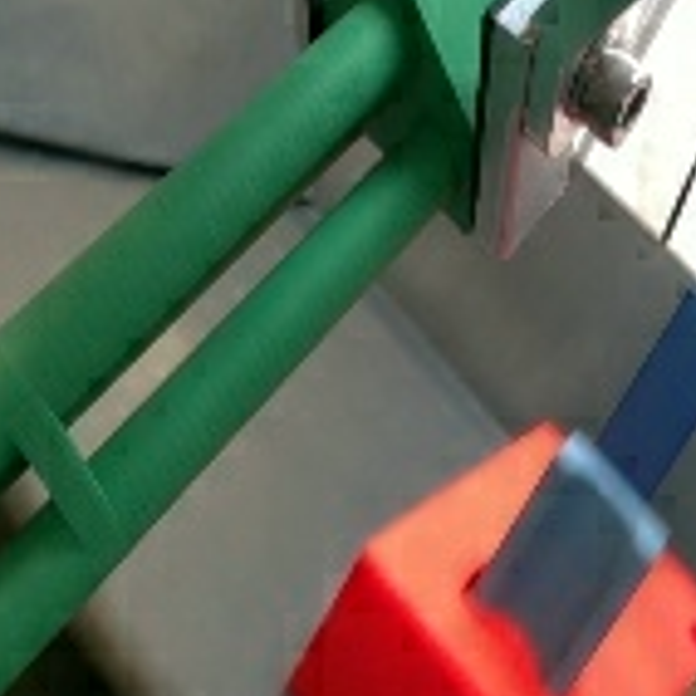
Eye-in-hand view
Input: Which is closer to where the photo was taken from, point (325, 624) or point (468, 428)? Tell me briefly.
Output: Point (325, 624).
Input: Point (448, 379) and point (468, 428): distance? Tell me briefly.
Output: Roughly 46 mm in a straight line.
Input: Camera-to-point (438, 321) range? Tell me briefly.
Output: It's 569 mm away.
Input: How distant is point (575, 242) from point (198, 242)? Tell me briefly.
Output: Looks like 467 mm.
Input: What depth does the camera see point (575, 242) at? Tell me briefly.
Output: Its depth is about 534 mm.
Input: How far does point (448, 379) lie from the point of view of this shot? Tell me briefly.
Output: About 545 mm from the camera.
